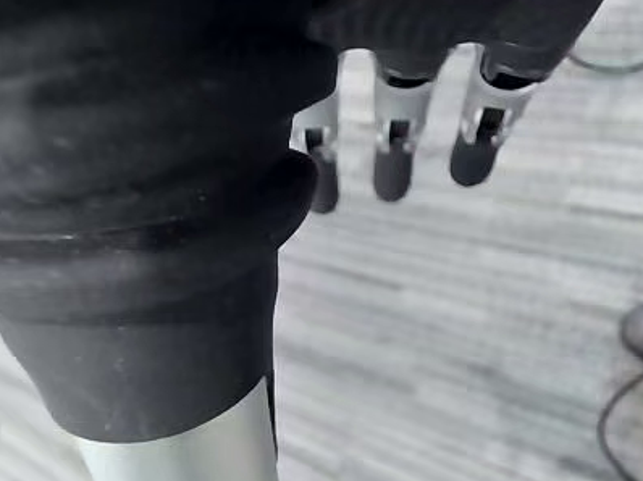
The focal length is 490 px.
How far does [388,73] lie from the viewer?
0.436ft

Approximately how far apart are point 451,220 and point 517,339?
0.177 meters

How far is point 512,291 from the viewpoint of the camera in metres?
0.608

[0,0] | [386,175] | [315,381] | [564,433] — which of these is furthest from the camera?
[315,381]

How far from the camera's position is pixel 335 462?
28.08 inches

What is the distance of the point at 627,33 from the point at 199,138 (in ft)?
2.243

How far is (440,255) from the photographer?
0.660 m

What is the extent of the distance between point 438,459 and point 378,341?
173mm

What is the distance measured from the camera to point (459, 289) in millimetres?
642

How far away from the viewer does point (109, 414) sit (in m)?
0.062

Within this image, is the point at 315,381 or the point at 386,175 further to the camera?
the point at 315,381

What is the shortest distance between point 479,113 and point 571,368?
51.6 centimetres

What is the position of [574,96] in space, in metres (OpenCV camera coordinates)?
(0.315, -0.179, 0.592)

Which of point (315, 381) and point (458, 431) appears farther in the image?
point (315, 381)

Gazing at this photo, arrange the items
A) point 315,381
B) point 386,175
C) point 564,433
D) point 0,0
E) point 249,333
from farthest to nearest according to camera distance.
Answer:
point 315,381 → point 564,433 → point 386,175 → point 249,333 → point 0,0

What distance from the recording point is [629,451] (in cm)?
53.0

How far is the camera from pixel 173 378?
62 mm

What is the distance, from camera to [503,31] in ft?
0.330

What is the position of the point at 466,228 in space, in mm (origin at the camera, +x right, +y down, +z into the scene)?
(196, -16, 646)

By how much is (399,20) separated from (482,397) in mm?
611

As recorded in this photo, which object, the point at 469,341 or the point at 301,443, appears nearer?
the point at 469,341

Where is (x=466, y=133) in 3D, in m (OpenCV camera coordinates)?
(0.053, -0.039, 0.175)

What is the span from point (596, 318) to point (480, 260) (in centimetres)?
15.2
